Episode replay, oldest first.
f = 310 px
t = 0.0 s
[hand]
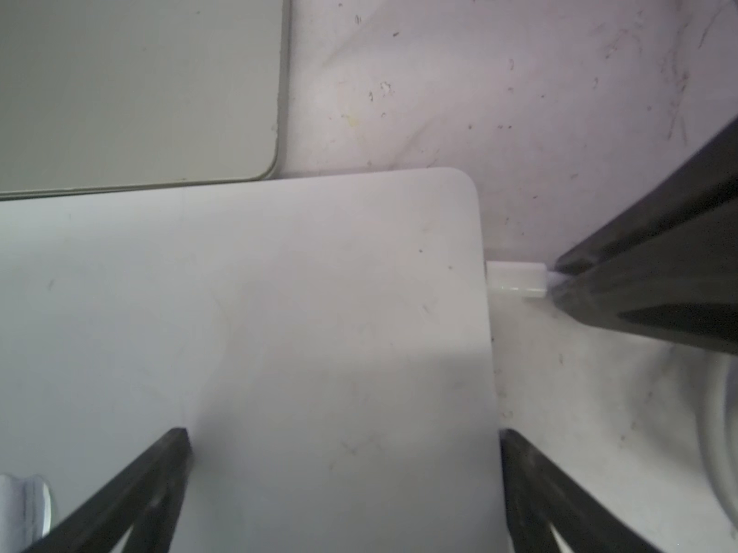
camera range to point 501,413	3.7 in
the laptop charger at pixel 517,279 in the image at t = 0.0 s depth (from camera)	3.9 in
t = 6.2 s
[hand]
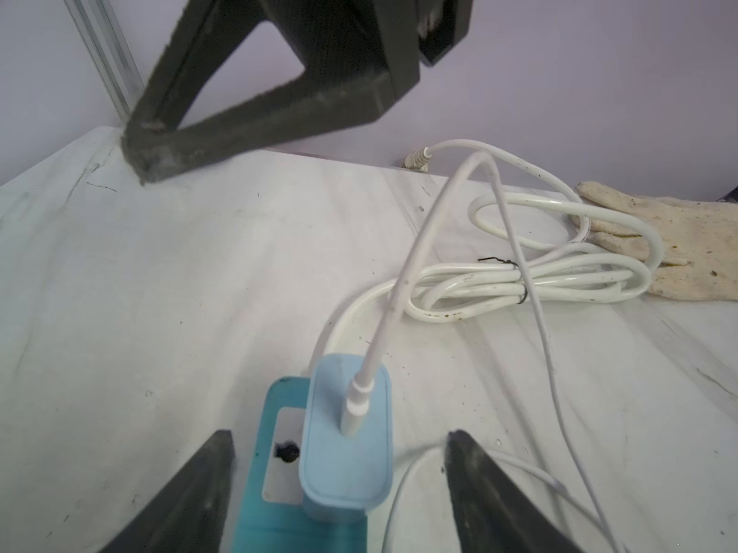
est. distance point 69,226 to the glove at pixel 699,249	21.4 in
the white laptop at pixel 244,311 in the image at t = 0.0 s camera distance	3.7 in
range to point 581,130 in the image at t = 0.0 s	4.2 in
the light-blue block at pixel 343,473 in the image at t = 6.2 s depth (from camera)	3.6 in
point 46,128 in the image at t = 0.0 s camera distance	4.1 in
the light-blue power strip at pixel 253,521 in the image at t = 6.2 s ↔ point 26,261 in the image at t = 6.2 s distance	10.7 in
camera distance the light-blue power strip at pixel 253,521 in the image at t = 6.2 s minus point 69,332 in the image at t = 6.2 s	-2.9 in
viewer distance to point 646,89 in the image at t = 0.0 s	4.2 in
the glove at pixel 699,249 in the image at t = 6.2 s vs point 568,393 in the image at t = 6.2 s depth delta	3.4 in
